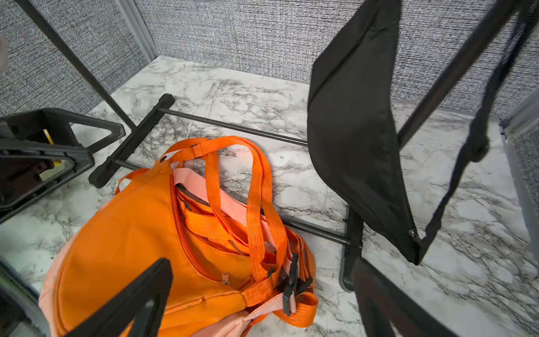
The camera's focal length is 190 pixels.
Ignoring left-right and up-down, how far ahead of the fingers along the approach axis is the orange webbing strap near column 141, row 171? approx. 305 millimeters
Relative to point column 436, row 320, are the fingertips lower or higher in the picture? higher
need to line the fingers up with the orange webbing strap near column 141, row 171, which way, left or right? left
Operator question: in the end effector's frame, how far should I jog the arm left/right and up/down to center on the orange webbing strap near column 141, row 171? 275 millimeters to the left, 115 millimeters down
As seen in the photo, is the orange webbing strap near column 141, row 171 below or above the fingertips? above
